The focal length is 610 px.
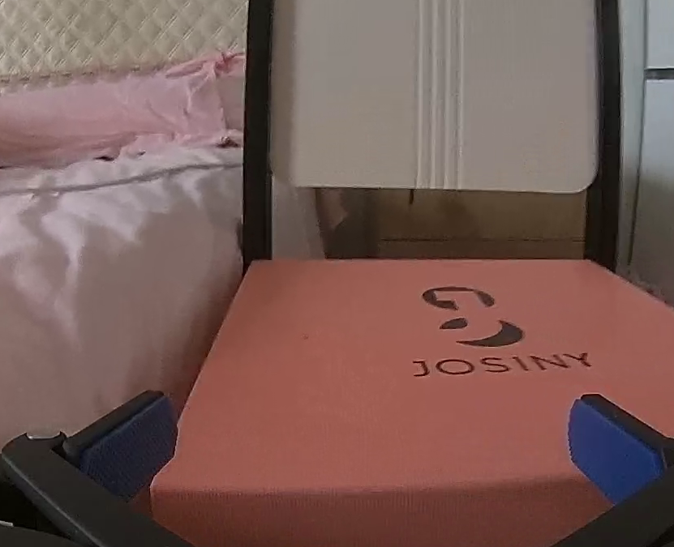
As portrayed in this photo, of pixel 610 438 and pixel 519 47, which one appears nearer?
pixel 610 438

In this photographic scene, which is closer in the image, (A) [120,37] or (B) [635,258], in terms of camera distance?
(A) [120,37]

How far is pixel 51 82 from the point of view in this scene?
1.209 metres

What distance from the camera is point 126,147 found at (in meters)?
0.893

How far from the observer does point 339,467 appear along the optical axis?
8.05 inches

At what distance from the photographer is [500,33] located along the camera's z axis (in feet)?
1.593

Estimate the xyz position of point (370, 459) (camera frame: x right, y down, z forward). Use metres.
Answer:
(0.011, 0.066, 0.208)

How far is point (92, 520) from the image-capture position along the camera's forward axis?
72mm

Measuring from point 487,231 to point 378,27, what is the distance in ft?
1.787

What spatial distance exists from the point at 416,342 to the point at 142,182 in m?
0.343

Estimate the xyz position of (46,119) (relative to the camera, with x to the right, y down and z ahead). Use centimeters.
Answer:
(-48.4, -25.0, 90.0)

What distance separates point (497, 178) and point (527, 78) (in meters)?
0.094

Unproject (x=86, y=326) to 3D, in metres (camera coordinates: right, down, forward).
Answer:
(-0.118, 0.026, 0.268)

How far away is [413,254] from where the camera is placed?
0.970 m

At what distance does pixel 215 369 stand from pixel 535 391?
149mm

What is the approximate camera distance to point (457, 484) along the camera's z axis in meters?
0.193

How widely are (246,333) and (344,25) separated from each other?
298mm

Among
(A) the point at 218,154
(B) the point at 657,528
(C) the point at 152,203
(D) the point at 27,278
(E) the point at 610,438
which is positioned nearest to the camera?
(B) the point at 657,528

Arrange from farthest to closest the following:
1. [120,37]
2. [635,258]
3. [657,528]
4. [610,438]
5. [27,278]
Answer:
[635,258], [120,37], [27,278], [610,438], [657,528]

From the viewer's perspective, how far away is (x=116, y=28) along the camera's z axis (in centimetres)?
118.3

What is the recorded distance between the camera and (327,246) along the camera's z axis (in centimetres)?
114.7

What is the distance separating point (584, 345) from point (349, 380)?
0.131m
